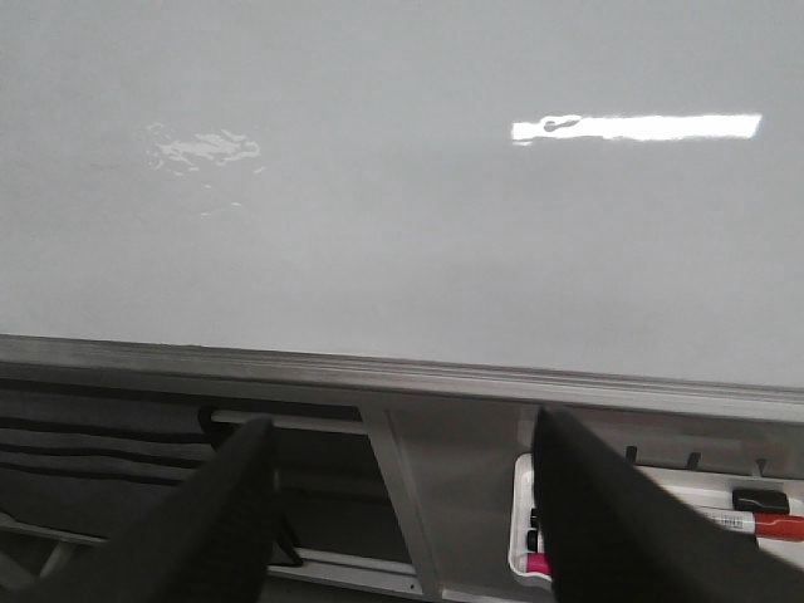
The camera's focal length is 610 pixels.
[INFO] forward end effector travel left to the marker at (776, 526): 0.220 m
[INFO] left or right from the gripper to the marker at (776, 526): right
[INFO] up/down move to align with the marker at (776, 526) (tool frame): down by 0.215 m
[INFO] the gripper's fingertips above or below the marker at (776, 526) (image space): above
